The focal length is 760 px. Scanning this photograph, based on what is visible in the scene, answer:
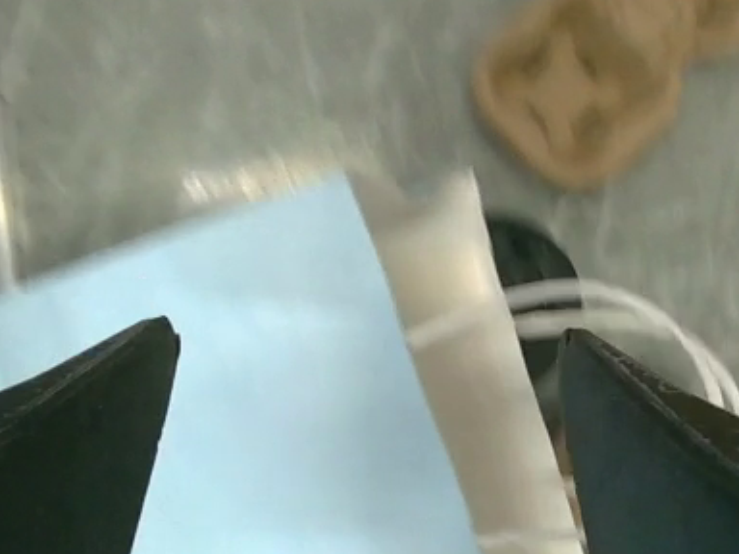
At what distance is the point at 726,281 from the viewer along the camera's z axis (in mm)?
487

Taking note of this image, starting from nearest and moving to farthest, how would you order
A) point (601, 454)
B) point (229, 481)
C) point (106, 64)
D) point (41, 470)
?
point (41, 470), point (601, 454), point (229, 481), point (106, 64)

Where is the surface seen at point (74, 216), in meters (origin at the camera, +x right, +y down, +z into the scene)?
(-0.185, -0.038, 0.476)

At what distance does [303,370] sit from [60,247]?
0.266 meters

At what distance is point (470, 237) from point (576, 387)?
7.84 inches

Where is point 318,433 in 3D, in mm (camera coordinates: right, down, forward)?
(-19, 57, 280)

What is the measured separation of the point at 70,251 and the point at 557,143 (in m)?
0.308

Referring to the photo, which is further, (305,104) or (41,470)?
(305,104)

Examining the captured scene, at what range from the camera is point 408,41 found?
0.477 m

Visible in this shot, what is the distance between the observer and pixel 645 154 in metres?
0.483

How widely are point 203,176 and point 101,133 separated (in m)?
0.069

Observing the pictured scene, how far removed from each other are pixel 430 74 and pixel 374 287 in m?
0.255

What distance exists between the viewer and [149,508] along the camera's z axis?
0.308m

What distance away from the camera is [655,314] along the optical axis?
48.6cm

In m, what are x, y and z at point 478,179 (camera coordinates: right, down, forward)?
(0.070, -0.063, 0.481)

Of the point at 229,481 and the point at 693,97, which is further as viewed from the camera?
the point at 693,97

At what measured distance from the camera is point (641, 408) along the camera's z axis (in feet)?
0.329

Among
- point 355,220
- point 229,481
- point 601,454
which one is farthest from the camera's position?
point 229,481

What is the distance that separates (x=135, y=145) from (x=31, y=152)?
65 millimetres

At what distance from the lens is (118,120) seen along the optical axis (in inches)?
18.67

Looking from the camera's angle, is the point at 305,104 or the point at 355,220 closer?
the point at 355,220

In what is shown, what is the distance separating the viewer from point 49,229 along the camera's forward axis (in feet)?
1.560

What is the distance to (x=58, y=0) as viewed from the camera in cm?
47.1
